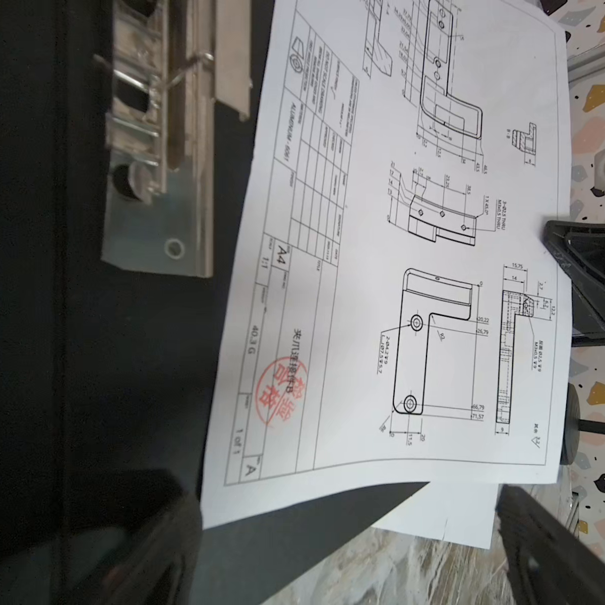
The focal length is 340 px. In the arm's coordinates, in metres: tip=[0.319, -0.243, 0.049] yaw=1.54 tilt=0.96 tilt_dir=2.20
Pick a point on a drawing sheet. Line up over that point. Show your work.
Drawing sheet: at (392, 370)
Going straight down, the gripper lands at: (270, 479)
Gap right in the image ≈ 0.066 m
Gap up in the image ≈ 0.031 m
Image right, in the arm's axes = (cos(yaw), sin(yaw)) = (cos(1.54), sin(1.54)) = (0.031, 1.000)
Image up, in the arm's axes = (-sin(yaw), cos(yaw)) = (-1.000, 0.031)
Move = gap right × image right + gap up × image up = 0.066 × (0.031, 1.000) + 0.031 × (-1.000, 0.031) = (-0.029, 0.067) m
Goal = tip + move = (0.319, -0.243) + (-0.029, 0.067) = (0.290, -0.176) m
Distance to move = √((-0.029)² + 0.067²) = 0.073 m
Already lined up (within 0.02 m)? 0.073 ≥ 0.02, so no
